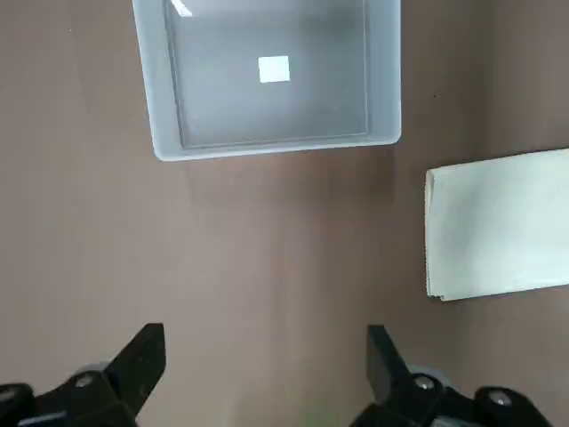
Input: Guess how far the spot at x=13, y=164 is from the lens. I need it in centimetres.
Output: 53.0
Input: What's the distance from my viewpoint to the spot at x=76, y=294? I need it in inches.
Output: 22.9
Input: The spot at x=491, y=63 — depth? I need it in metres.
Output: 0.538
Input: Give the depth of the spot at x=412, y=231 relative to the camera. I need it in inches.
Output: 23.2
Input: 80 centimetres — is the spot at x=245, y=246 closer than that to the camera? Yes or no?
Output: Yes.
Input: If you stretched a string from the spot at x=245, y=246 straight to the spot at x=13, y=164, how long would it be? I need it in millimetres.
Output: 382
